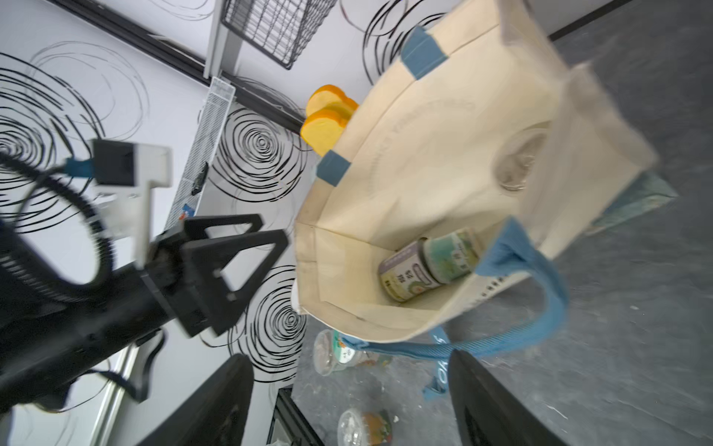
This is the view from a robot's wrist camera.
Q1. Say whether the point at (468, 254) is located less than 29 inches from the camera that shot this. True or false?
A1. True

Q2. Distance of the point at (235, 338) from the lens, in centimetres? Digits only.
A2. 67.9

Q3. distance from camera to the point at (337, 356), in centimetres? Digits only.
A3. 43.4

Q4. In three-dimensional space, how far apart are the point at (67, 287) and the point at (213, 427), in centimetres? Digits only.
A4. 18.8

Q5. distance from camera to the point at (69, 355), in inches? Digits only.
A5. 6.8

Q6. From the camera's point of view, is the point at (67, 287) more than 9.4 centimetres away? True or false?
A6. True

